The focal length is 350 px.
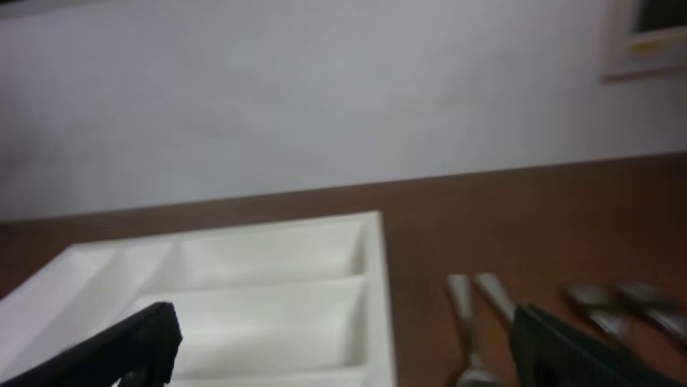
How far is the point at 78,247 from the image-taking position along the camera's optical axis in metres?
0.477

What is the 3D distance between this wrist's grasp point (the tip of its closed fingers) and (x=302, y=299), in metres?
0.259

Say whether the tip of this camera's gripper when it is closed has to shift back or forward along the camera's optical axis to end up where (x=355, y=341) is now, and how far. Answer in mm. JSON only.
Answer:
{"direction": "forward", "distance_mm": 232}

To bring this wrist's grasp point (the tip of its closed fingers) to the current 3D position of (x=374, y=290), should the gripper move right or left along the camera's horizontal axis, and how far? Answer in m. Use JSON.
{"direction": "right", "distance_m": 0.030}

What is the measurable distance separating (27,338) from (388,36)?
0.605 meters

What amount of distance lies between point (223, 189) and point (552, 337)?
66.0cm

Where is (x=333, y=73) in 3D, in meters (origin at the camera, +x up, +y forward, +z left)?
(0.191, 0.563, 0.011)

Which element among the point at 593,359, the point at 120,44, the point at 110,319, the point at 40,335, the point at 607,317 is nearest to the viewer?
the point at 593,359

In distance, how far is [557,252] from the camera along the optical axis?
39.6cm

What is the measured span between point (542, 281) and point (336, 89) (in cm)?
40.1

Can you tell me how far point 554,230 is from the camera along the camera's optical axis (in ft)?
1.417

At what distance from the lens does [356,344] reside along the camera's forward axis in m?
0.323

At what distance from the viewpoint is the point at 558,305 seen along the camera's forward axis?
1.077ft

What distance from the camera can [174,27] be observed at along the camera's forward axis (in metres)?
0.555

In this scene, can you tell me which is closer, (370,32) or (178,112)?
(370,32)

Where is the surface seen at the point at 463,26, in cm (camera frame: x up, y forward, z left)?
(24.8, 51.7, -18.4)

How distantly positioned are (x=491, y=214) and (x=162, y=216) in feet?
1.871

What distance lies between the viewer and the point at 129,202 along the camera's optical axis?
71.0 cm

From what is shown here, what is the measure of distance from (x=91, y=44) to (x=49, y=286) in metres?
0.398

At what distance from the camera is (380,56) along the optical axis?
21.51 inches

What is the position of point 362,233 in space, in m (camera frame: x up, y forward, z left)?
(-0.050, 0.418, -0.026)

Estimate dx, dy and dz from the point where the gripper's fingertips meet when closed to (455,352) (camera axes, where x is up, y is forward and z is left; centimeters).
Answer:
(-10.4, 20.5, -10.0)

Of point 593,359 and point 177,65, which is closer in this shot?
point 593,359

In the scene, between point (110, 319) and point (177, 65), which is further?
point (177, 65)

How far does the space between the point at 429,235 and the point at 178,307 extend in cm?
31.1

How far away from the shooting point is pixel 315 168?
63.8cm

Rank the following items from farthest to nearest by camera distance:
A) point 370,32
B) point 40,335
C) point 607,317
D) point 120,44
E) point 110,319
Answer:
point 120,44
point 370,32
point 110,319
point 40,335
point 607,317
